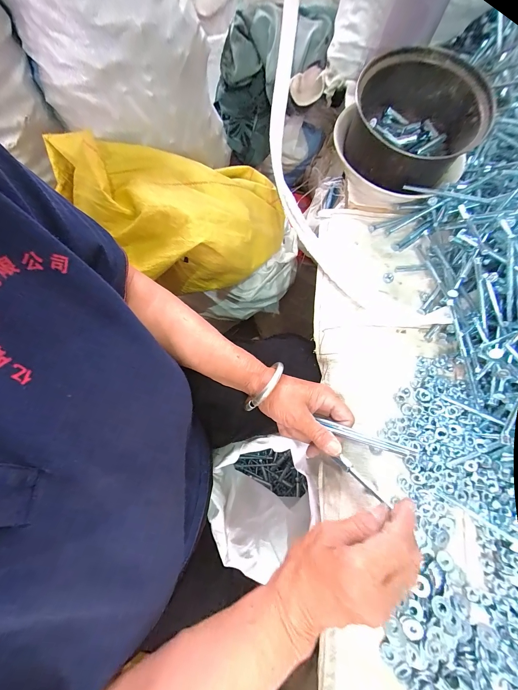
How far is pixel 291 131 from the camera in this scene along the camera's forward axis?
23.74 inches

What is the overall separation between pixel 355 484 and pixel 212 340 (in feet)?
0.804

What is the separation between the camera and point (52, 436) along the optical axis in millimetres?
170

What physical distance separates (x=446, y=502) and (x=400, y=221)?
1.288 ft

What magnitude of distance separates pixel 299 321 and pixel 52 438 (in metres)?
0.636

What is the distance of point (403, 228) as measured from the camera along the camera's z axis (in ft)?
1.358

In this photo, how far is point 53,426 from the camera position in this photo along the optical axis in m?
0.172

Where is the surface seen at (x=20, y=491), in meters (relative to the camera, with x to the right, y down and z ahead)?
(-0.134, 0.083, 0.149)

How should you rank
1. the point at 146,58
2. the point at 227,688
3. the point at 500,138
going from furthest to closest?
the point at 500,138 → the point at 146,58 → the point at 227,688

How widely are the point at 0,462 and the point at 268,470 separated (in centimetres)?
64.0

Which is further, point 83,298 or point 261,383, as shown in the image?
point 261,383

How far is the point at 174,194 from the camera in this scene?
0.418 metres

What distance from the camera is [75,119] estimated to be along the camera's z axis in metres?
0.408

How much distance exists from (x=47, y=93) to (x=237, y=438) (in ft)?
1.967

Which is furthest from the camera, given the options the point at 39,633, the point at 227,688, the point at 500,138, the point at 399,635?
the point at 500,138

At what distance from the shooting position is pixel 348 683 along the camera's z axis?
0.884 feet

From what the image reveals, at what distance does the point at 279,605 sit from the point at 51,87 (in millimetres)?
676

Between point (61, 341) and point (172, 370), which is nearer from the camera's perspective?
point (61, 341)

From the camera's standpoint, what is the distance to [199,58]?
1.310 ft

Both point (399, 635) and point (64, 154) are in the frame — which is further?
point (64, 154)

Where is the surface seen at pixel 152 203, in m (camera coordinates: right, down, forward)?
(-0.152, -0.203, 0.379)

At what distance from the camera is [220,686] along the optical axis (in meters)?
0.197

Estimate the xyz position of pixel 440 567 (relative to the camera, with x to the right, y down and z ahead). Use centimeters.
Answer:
(20.0, 24.6, 29.2)
